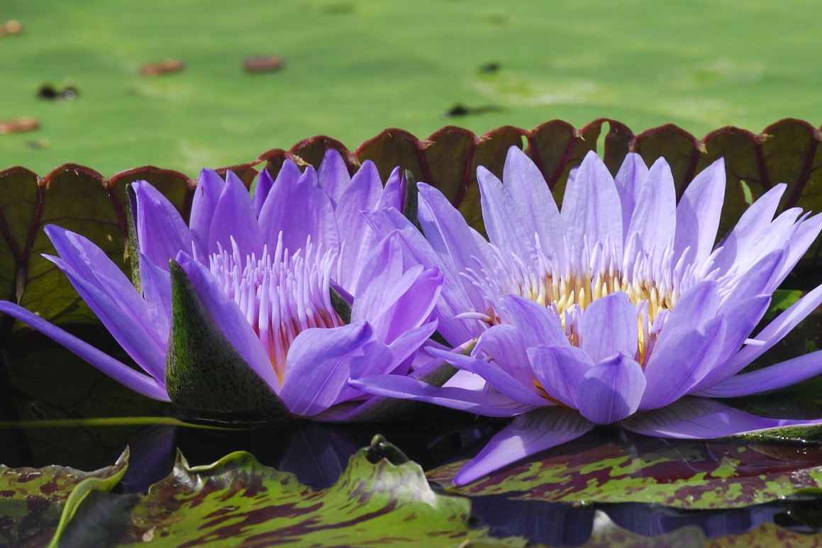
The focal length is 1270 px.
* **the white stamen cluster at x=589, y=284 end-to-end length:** 77 mm
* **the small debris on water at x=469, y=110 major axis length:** 29 mm
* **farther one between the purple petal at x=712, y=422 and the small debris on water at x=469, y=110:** the small debris on water
